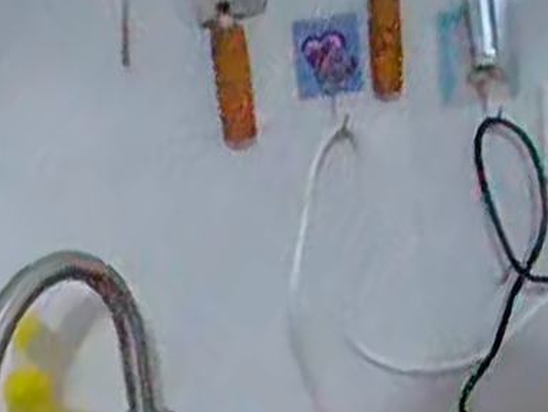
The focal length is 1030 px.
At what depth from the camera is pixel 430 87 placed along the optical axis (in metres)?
0.861

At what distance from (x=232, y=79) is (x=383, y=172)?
150 millimetres

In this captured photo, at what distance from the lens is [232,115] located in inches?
33.86

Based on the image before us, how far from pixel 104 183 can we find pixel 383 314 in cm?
27.9

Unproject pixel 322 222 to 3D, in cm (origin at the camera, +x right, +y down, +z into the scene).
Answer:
(4.2, 1.4, 88.7)

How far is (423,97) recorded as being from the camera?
0.862 metres

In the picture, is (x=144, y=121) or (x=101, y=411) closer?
(x=101, y=411)

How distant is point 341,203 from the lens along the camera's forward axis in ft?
2.902

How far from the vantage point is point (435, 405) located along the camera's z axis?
3.169ft

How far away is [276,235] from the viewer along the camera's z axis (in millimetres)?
899

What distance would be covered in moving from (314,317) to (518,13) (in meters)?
0.322

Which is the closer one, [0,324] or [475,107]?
[0,324]

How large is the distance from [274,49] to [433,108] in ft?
0.476

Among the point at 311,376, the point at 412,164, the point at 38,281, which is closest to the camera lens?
the point at 38,281

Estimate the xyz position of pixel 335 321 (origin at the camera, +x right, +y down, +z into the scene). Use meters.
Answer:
(0.056, 0.105, 0.944)

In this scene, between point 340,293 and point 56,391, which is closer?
point 56,391

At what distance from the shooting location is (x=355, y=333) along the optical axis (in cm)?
94.9

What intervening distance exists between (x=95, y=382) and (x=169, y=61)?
0.261 m

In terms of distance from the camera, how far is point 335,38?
2.696 ft

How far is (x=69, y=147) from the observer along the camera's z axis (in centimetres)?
93.3

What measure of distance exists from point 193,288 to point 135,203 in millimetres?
101

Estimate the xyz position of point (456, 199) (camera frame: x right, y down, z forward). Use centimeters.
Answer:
(15.3, -0.6, 87.9)

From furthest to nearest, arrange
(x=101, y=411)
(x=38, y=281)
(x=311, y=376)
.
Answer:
(x=311, y=376), (x=101, y=411), (x=38, y=281)
